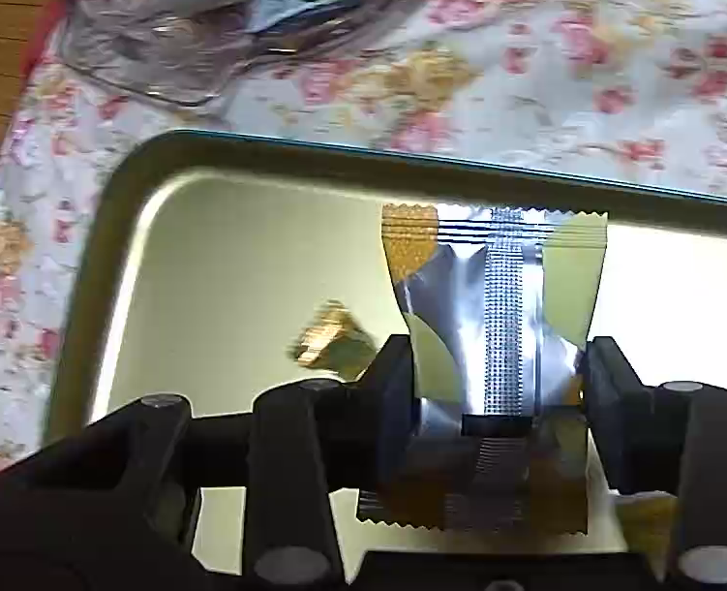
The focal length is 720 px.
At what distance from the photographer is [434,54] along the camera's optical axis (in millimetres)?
271

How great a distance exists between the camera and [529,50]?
0.865 feet

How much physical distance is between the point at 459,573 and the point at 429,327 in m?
0.073

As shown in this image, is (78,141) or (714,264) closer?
(714,264)

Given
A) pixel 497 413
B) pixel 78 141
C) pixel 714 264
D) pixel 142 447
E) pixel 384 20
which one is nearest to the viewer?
pixel 142 447

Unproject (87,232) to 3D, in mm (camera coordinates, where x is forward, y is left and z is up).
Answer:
(289, 117, 23)

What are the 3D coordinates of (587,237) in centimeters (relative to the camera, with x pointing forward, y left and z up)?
(12.9, -4.1, 1.0)

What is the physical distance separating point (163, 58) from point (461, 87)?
0.437 ft

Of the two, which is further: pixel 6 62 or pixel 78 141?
pixel 6 62

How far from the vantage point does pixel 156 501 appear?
79 millimetres

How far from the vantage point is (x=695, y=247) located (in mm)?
253

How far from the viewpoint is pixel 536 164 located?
278mm

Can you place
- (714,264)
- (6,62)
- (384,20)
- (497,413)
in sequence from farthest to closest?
(6,62)
(384,20)
(714,264)
(497,413)

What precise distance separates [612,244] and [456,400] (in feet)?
0.506

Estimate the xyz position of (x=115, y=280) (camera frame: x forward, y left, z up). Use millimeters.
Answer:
(308, 110, 4)

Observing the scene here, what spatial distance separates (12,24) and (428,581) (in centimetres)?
97.4

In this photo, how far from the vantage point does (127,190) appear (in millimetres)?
303

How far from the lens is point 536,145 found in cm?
27.8

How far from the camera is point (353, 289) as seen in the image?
0.286m

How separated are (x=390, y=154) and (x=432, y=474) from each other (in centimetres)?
15.5

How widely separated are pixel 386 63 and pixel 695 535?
24.3 cm

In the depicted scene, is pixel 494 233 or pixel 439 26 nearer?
pixel 494 233

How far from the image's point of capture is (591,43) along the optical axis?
0.838ft
